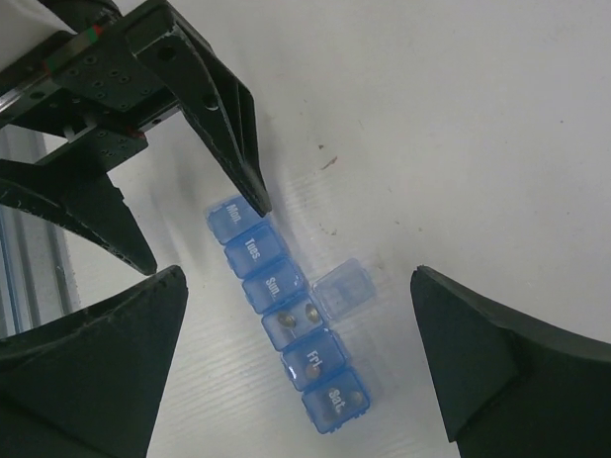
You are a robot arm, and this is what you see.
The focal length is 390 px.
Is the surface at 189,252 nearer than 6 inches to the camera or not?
No
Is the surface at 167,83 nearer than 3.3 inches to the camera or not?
No
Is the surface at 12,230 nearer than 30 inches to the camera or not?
Yes
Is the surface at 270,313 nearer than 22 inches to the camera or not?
Yes
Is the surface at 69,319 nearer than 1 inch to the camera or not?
No
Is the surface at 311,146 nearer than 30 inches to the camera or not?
Yes
